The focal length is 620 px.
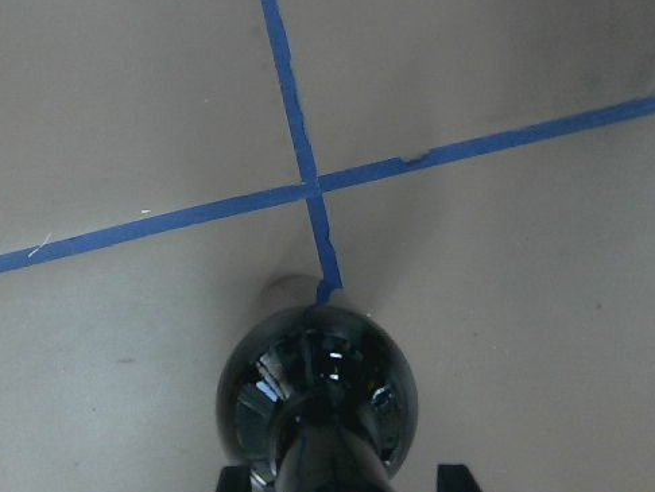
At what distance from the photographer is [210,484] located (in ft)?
1.215

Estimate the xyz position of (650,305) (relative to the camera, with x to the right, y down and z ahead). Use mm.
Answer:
(194, 36, 384)

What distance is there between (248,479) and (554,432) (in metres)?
0.292

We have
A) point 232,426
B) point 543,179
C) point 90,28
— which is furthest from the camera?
point 543,179

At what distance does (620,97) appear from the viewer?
0.374 meters

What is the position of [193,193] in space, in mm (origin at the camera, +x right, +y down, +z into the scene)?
(-77, -30, 358)

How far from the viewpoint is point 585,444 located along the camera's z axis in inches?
15.23

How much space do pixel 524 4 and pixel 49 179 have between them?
289 millimetres

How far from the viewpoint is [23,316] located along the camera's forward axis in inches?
13.98

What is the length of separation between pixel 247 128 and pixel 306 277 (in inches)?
3.62

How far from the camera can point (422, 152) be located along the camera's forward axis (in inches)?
14.44

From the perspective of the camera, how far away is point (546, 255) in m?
0.377

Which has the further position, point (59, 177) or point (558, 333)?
point (558, 333)

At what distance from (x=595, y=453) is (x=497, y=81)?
23.4 centimetres

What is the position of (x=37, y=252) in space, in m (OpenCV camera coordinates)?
(-0.168, 0.004, 0.353)

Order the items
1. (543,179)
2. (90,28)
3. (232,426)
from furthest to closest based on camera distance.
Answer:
(543,179)
(90,28)
(232,426)

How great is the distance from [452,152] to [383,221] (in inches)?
2.20

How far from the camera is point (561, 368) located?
382mm

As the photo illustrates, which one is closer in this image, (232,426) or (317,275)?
(232,426)

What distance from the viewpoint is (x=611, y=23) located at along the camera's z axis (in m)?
0.370

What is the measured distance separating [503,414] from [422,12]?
0.241 meters

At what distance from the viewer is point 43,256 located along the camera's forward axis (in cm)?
35.4
